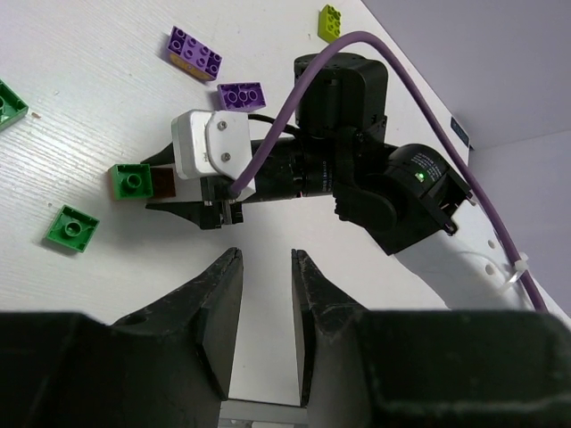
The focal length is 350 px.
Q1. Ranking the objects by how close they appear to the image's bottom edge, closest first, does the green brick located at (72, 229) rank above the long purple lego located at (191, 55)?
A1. yes

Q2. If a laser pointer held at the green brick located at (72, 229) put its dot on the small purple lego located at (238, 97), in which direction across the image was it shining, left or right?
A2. right

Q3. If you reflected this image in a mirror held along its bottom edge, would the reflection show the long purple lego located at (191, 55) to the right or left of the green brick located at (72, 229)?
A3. right

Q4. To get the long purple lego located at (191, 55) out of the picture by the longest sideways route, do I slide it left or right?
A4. right

